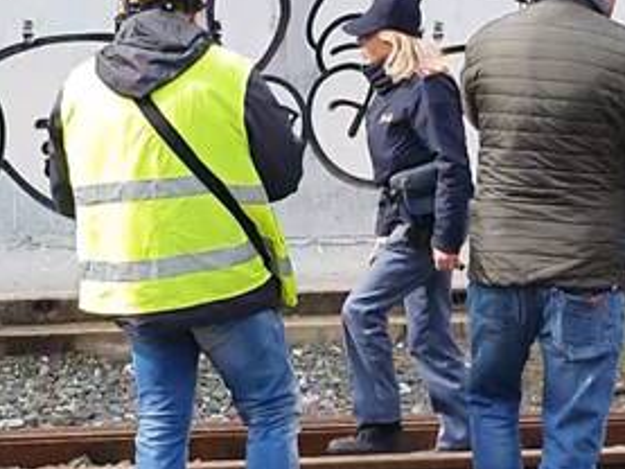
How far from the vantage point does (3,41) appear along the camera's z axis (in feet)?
42.8

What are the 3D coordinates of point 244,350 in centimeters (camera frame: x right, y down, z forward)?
(-20, 35, 522)

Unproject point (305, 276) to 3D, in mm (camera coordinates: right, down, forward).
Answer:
(-49, 311, 12867)

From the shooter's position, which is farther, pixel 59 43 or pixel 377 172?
pixel 59 43

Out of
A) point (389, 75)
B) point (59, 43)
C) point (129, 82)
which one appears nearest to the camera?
point (129, 82)

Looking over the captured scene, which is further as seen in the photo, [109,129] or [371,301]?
[371,301]

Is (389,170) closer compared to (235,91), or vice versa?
(235,91)

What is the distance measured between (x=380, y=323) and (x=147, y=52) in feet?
8.61

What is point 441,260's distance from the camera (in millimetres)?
6760

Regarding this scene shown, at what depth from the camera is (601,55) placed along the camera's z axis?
5102 millimetres

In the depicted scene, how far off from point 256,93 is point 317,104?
834 centimetres

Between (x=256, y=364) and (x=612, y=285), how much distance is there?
1.11 metres

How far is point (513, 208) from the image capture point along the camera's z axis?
5.27m

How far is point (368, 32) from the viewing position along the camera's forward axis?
23.1ft

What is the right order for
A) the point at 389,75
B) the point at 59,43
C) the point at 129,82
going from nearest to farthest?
the point at 129,82 < the point at 389,75 < the point at 59,43

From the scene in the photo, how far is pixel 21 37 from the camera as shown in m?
13.1

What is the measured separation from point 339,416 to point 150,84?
3.95 meters

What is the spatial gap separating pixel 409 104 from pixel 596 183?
76.1 inches

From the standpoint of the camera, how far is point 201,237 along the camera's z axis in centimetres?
507

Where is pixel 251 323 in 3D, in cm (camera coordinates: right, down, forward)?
(-18, 27, 520)

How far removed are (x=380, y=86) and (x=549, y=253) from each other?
2.18 meters

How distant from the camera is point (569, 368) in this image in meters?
5.22

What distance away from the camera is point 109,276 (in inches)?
203
